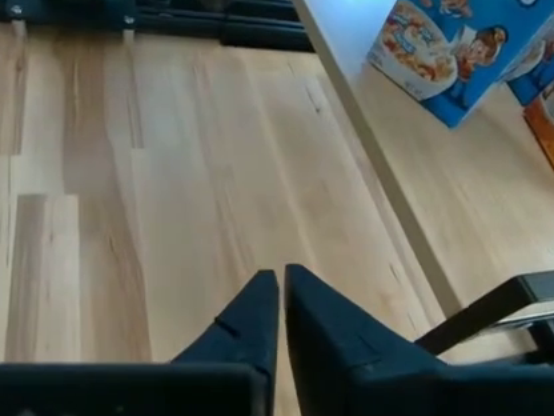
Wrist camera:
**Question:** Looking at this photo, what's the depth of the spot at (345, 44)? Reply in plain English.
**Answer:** Looks like 29.0 cm.

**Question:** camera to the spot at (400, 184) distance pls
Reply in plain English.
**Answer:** It's about 22.5 cm away.

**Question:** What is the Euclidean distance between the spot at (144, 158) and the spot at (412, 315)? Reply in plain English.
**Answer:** Somewhere around 26.3 cm.

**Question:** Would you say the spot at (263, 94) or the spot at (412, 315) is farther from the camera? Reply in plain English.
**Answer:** The farther one is the spot at (263, 94).

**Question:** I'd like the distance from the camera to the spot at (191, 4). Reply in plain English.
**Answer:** It's about 50.4 cm away.

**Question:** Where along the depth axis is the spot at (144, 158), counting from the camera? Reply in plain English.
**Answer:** Estimated at 37.2 cm.

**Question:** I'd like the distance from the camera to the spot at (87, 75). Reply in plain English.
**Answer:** About 40.9 cm from the camera.

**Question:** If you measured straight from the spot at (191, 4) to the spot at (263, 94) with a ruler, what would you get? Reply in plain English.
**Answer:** That's roughly 14.9 cm.

